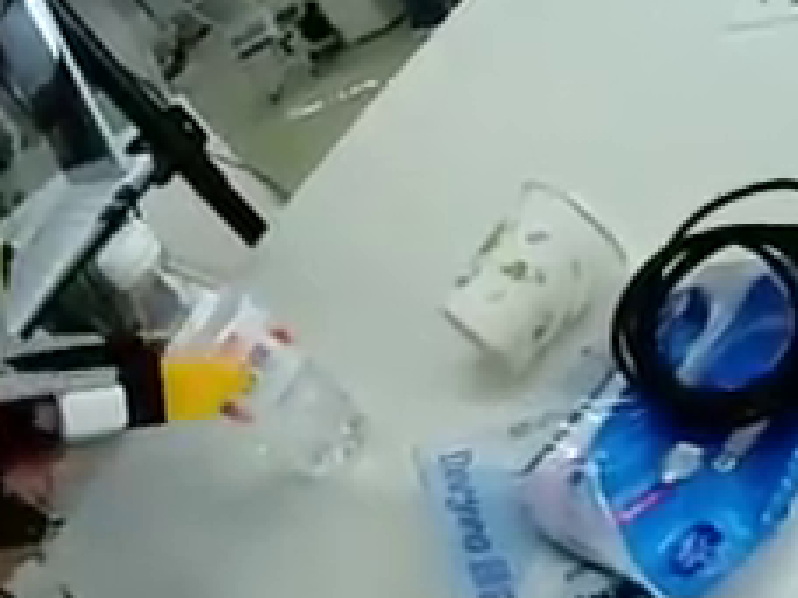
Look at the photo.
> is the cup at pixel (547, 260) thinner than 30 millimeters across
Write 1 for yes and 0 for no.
0
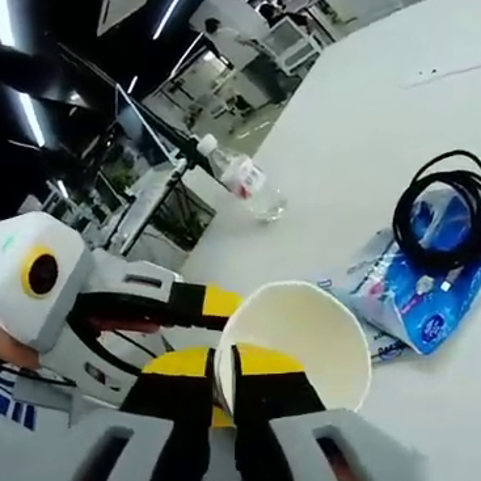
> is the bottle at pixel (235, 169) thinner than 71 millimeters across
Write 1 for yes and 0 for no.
1
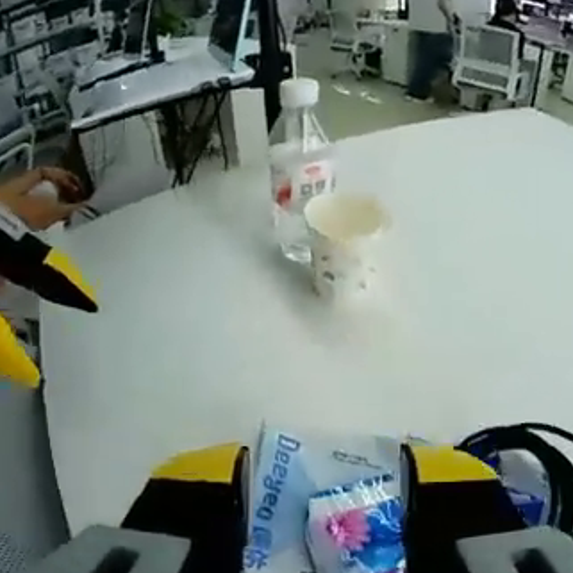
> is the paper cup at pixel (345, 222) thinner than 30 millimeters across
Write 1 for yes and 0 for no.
0
